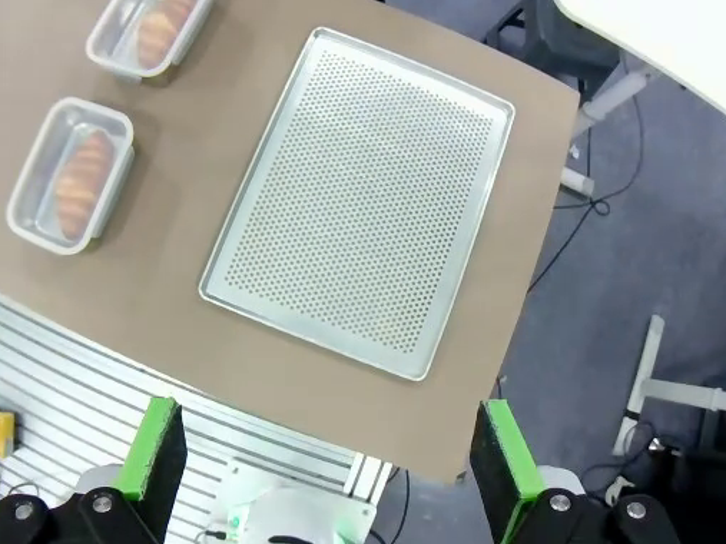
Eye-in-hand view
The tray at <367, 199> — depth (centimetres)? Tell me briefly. Roughly 66.8 cm from the viewpoint.
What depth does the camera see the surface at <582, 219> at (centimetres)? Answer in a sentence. It's about 168.3 cm away.
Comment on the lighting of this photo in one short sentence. The scene is brightly and fairly evenly lit, with only soft shadows.
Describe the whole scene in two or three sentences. A perforated metal tray lies on a brown tabletop, with two clear plastic containers to its left, each holding a piece of bread that looks like a croissant. Two black gripper fingers with green pads reach in from the bottom edge, near a ribbed silver surface. A grey floor with cables and white furniture legs is visible on the right.
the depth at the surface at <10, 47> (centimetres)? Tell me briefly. Approximately 62.4 cm.
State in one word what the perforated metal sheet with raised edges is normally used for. Baking
